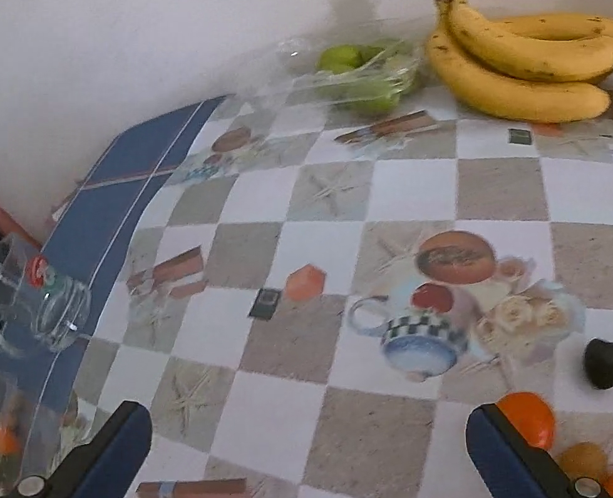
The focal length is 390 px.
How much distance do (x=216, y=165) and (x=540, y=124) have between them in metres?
0.33

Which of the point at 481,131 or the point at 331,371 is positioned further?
the point at 481,131

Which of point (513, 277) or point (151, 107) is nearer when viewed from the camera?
point (513, 277)

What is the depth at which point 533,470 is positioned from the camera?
66 mm

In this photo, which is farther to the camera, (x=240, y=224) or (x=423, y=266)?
(x=240, y=224)

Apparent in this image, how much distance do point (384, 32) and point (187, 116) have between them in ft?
1.01

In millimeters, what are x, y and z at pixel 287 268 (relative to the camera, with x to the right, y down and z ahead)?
(-14, 14, 284)

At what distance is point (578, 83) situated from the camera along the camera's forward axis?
24.4 cm

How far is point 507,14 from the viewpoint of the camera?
317mm

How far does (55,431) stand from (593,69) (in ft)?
1.88

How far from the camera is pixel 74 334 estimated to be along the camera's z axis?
0.34 m

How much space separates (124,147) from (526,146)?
1.887 feet

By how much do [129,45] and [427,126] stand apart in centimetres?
46.2

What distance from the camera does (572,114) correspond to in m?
0.25

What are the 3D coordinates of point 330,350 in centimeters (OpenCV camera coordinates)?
(1.5, 6.2, 23.3)

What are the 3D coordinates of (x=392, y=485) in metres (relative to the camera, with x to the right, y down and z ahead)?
(0.046, 0.122, 0.170)

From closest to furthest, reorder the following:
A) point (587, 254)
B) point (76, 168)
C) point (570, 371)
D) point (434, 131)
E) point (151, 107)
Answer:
point (570, 371), point (587, 254), point (434, 131), point (151, 107), point (76, 168)

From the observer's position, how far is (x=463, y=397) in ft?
0.60

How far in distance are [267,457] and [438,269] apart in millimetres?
159

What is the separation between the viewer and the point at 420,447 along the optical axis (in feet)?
0.58

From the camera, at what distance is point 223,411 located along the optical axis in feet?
0.77

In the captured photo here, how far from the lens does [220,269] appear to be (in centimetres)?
31.0

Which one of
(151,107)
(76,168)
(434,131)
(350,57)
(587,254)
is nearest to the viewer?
(587,254)
